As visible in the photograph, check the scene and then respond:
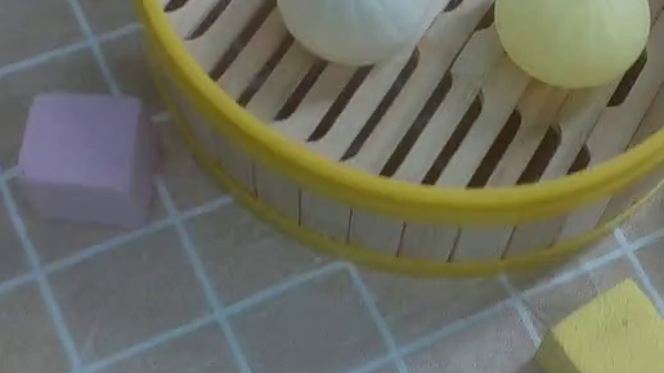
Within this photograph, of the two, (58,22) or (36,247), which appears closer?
(36,247)

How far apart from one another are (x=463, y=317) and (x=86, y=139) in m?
0.141

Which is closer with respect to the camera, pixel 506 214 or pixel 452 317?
pixel 506 214

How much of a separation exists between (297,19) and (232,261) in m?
0.088

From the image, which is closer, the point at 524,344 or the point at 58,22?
the point at 524,344

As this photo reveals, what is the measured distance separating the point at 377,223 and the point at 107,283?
9.9cm

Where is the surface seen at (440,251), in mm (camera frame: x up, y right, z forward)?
(-22, 37, 392)

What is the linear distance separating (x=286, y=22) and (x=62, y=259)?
0.112m

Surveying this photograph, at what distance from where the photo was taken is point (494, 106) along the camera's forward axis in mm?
405

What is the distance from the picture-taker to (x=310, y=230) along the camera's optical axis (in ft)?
1.317

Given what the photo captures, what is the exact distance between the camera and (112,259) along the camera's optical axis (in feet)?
1.350

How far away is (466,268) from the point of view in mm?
405

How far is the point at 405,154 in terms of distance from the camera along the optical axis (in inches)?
15.91

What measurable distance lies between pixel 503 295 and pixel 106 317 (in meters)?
0.137

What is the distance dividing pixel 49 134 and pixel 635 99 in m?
0.200

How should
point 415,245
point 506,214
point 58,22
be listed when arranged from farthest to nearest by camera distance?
point 58,22 → point 415,245 → point 506,214

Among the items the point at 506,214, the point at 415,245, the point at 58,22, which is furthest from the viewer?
the point at 58,22

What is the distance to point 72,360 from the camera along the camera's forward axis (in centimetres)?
39.7

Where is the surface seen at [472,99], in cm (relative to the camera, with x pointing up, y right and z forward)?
(3.1, 5.0, 40.7)

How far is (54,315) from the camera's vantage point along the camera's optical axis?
0.403m

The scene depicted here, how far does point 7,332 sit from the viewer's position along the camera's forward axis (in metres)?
0.401

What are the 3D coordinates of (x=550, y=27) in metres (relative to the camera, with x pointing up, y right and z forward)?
(0.054, 0.074, 0.390)

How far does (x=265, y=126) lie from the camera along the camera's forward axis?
1.188ft
